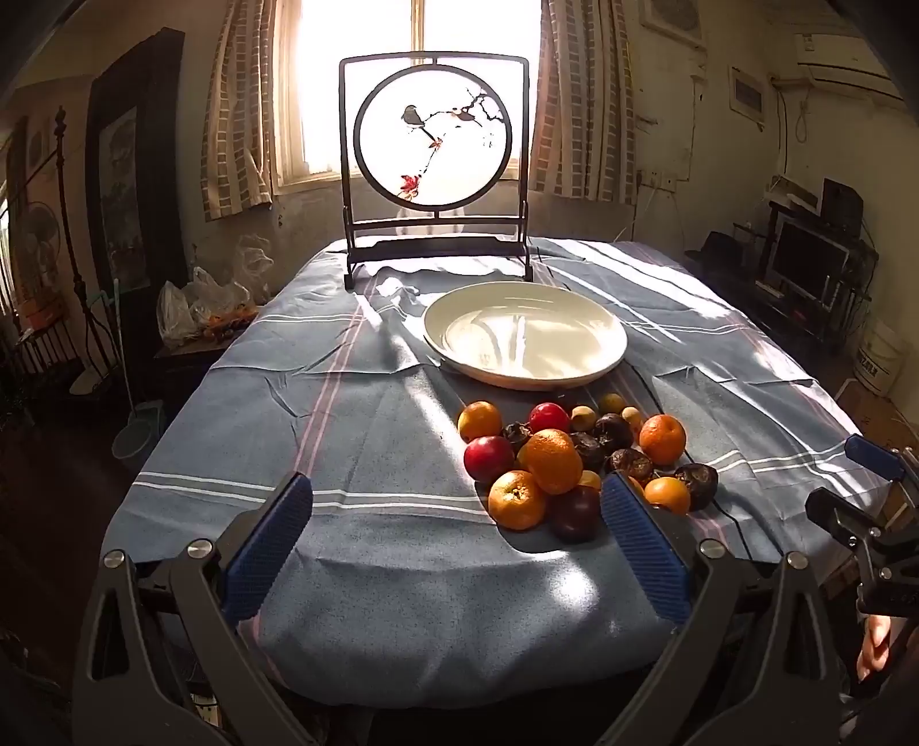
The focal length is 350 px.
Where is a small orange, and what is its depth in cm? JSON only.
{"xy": [518, 503], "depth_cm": 22.7}
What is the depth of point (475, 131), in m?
0.559
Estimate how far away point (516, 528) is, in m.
0.230
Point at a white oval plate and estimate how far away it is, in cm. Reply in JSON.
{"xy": [509, 335], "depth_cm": 45.6}
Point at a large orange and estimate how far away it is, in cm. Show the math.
Position in the image: (550, 457)
Endpoints: (534, 477), (573, 445)
Apparent span = √((573 − 534)² + (477 − 445)²) = 50 px
True span ≈ 3.3 cm
Distance = focal length × true span ÷ apparent span = 350 × 3.3 ÷ 50 = 23.1 cm
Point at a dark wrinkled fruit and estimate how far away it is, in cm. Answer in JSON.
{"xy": [700, 477], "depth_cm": 23.7}
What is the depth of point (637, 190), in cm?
120.4
